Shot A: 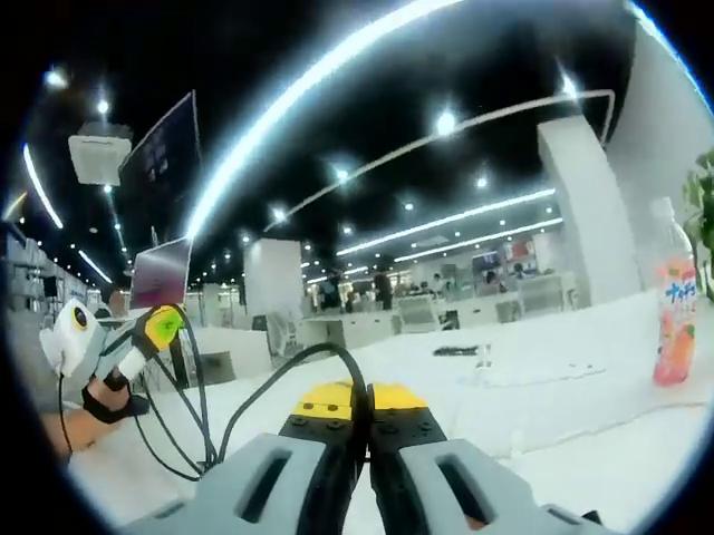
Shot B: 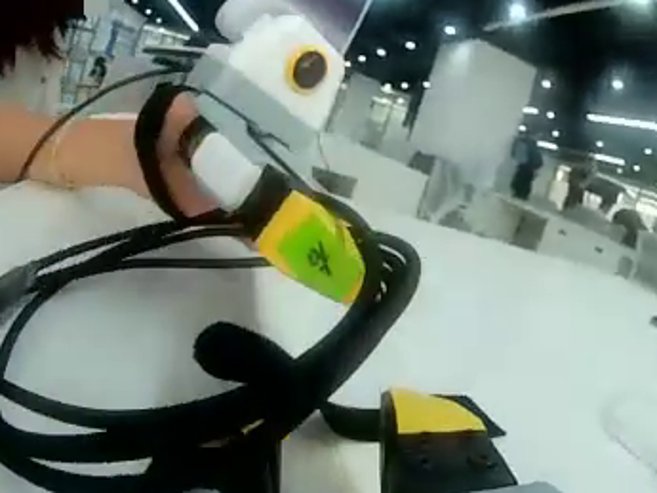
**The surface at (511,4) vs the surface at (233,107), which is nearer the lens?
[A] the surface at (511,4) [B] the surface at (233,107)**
B

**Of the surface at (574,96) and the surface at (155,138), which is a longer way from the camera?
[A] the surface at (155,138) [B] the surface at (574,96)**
B

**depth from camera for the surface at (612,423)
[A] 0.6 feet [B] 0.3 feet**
A

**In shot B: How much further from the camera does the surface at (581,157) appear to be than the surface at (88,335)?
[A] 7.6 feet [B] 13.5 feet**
B

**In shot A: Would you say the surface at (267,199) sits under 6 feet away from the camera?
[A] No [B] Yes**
A

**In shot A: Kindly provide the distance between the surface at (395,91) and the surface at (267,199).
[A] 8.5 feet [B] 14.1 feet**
A

